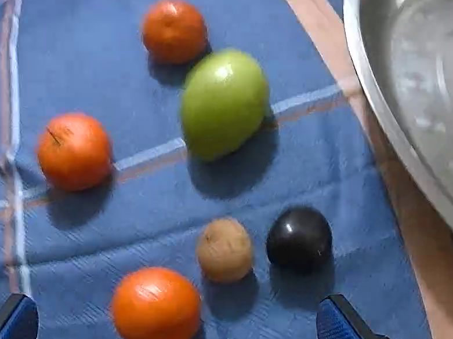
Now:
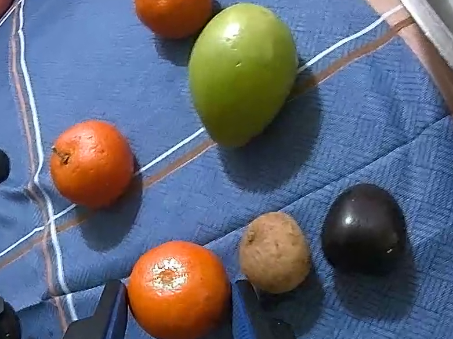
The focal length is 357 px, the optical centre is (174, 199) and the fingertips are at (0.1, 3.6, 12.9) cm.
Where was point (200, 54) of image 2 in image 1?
[197, 85]
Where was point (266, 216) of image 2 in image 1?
[222, 220]
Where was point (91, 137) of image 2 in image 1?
[83, 128]
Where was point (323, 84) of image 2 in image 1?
[283, 126]
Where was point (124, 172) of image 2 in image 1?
[104, 164]
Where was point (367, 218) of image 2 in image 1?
[303, 232]
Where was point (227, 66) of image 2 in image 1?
[216, 99]
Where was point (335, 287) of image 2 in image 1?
[270, 283]
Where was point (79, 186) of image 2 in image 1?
[64, 169]
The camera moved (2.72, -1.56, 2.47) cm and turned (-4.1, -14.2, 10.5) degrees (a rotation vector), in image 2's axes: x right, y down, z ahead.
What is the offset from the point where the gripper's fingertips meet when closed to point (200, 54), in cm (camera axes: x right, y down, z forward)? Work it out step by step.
In image 1: (197, 85)
Lens distortion: small
Without the rotation = (197, 85) rotated by (4.1, 14.2, -10.5) degrees = (265, 40)
Disparity in x = 265 − 200 = 65 px
Pixels from centre = 265 − 174 = 91 px
Depth = (focal length × move right − pixels from centre × move ahead) ÷ disparity = (357 × 2.72 − 91 × 2.47) ÷ 65 = (971.04 − 224.77) ÷ 65 = 746.27 ÷ 65 = 11.5 cm
Right of the camera ≈ 0.9 cm
Down from the camera ≈ -5.0 cm
From the fingertips = (right, down, depth) − fingertips = (0.9, -5.0, 11.5) − (0.1, 3.6, 12.9) = (0.8, -8.6, -1.4) cm
Would the fingertips close on that exact spot? no
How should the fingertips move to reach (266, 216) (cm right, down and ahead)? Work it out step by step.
In image 1: (222, 220)
Lens distortion: small
Without the rotation = (222, 220) rotated by (4.1, 14.2, -10.5) degrees = (318, 177)
Disparity in x = 318 − 266 = 52 px
Pixels from centre = 318 − 174 = 144 px
Depth = (focal length × move right − pixels from centre × move ahead) ÷ disparity = (357 × 2.72 − 144 × 2.47) ÷ 52 = (971.04 − 355.68) ÷ 52 = 615.36 ÷ 52 = 11.8 cm
Right of the camera = (x − centre x) × depth ÷ focal length = (266 − 174) × 11.8 ÷ 357 = 3.0 cm
Down from the camera = (y − centre y) × depth ÷ focal length = (216 − 199) × 11.8 ÷ 357 = 0.6 cm
From the fingertips = (right, down, depth) − fingertips = (3.0, 0.6, 11.8) − (0.1, 3.6, 12.9) = (2.9, -3.0, -1.1) cm
Would the fingertips close on that exact spot? no
